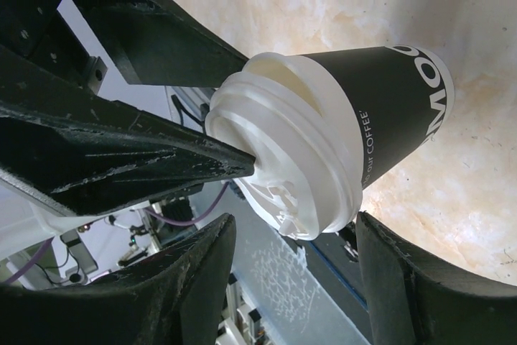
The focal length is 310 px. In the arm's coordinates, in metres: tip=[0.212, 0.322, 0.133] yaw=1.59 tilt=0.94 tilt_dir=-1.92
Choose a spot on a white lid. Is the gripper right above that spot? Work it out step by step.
White lid: at (300, 192)
Going straight down, the gripper lands at: (295, 217)
Gap right in the image: about 0.010 m
Gap up in the image: about 0.023 m
Image right, in the arm's axes = (cos(yaw), sin(yaw)) = (cos(1.59), sin(1.59)) = (-0.019, 1.000)
Image up, in the arm's axes = (-sin(yaw), cos(yaw)) = (-1.000, -0.019)
Move = gap right * image right + gap up * image up = 0.010 * (-0.019, 1.000) + 0.023 * (-1.000, -0.019) = (-0.023, 0.010) m
New position = tip + move = (0.212, 0.322) + (-0.023, 0.010) = (0.189, 0.332) m
Length of the move = sqrt((-0.023)^2 + 0.010^2) = 0.025 m
Lined up (within 0.02 m)? 0.025 >= 0.02, so no
